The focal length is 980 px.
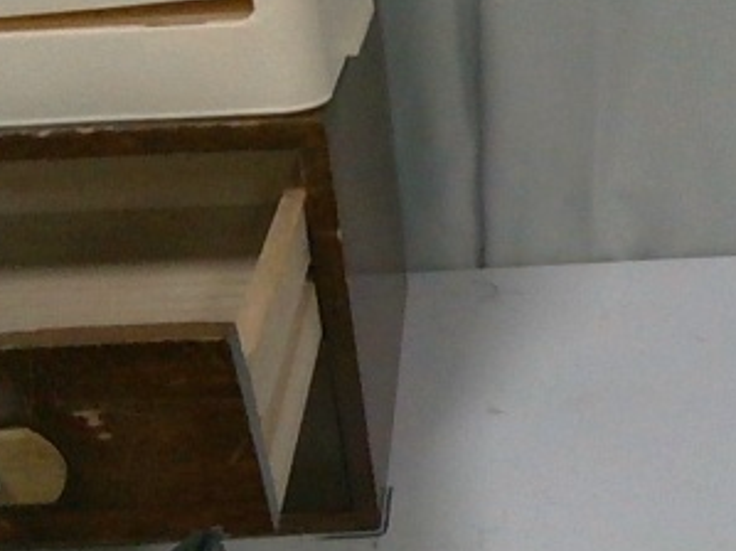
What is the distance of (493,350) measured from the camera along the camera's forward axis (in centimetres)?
63.2

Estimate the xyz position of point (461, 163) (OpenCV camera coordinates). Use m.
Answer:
(0.066, -0.077, 0.682)

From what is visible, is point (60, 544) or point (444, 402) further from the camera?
point (444, 402)

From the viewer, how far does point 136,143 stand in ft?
1.286

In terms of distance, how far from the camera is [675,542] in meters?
0.462

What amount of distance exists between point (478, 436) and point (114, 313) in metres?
0.223

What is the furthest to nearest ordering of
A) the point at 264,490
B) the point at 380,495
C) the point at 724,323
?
the point at 724,323 → the point at 380,495 → the point at 264,490

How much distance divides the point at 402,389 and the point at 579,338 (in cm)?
12.4

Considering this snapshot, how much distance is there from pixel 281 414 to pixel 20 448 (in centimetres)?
8.2

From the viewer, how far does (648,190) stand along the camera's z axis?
0.673 metres

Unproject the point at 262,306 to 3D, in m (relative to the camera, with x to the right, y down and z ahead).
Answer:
(-0.033, 0.010, 0.321)

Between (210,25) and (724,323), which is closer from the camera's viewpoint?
(210,25)

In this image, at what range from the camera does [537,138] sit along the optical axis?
65.9cm

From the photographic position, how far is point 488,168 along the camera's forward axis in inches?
26.61

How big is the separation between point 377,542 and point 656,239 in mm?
332

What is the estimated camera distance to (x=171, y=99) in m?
0.388

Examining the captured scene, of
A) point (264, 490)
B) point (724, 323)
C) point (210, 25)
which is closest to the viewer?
point (264, 490)

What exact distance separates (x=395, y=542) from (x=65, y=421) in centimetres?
23.0

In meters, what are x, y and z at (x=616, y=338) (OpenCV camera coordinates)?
(0.163, 0.041, 0.627)

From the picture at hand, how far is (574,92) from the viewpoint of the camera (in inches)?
25.01

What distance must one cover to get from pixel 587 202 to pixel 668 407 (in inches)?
7.14

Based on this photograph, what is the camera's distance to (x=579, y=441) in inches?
21.28
